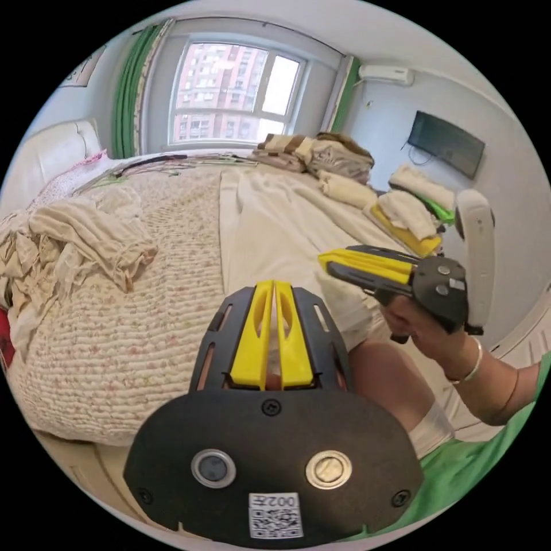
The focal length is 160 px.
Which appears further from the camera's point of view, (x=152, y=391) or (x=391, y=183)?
(x=391, y=183)

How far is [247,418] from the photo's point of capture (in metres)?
0.041

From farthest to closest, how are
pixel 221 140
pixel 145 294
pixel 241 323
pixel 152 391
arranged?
pixel 221 140 → pixel 145 294 → pixel 152 391 → pixel 241 323

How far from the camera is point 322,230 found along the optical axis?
0.370 meters

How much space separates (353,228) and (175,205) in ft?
1.579

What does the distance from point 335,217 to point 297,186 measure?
173mm

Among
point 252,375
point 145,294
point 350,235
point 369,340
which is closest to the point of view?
point 252,375

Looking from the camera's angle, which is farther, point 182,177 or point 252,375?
point 182,177

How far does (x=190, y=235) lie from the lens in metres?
0.275

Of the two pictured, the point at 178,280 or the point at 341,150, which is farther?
the point at 341,150

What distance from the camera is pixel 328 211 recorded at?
43.6 centimetres

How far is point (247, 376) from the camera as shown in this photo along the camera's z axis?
0.198ft

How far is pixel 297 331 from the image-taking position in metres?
0.081

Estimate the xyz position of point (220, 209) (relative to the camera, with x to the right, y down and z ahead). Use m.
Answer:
(-0.141, -0.174, 0.359)

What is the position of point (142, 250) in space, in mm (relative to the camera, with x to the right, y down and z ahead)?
(-201, -44, 187)

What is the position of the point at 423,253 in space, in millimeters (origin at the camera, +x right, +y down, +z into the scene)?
(456, -84, 383)

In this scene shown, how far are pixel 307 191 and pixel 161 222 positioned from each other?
0.416m

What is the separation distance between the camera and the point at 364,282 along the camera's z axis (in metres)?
0.138

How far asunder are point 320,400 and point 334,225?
0.430 metres

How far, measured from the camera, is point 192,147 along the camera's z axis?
4.968 ft

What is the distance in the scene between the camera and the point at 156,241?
24.4 cm

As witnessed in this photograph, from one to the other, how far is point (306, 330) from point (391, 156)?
102.14 inches

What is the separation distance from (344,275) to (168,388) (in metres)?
0.214
